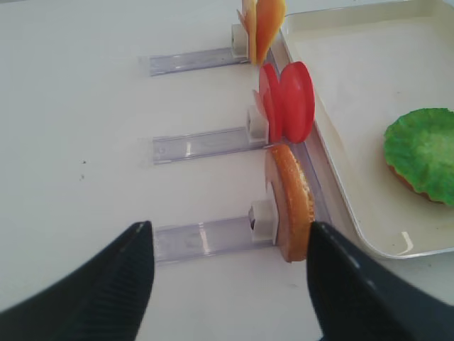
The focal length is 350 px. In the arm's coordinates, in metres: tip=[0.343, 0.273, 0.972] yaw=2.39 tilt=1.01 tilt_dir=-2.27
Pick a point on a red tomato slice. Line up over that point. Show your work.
Red tomato slice: at (296, 89)
Spot straight below the gripper: (249, 336)
Gap right in the picture: about 0.057 m
Gap up in the picture: about 0.197 m
Picture right, in the arm's axes = (cos(yaw), sin(yaw)) = (cos(2.39), sin(2.39)) = (-0.731, 0.683)
Picture up, in the arm's axes = (-sin(yaw), cos(yaw)) = (-0.683, -0.731)
Move = gap right * picture right + gap up * picture up = 0.057 * (-0.731, 0.683) + 0.197 * (-0.683, -0.731) = (-0.176, -0.105) m
Goal = tip + move = (0.343, 0.273) + (-0.176, -0.105) = (0.167, 0.168) m
Length of the move = sqrt((-0.176)^2 + (-0.105)^2) = 0.205 m
Lined up before moving (within 0.02 m)? 0.205 >= 0.02, so no
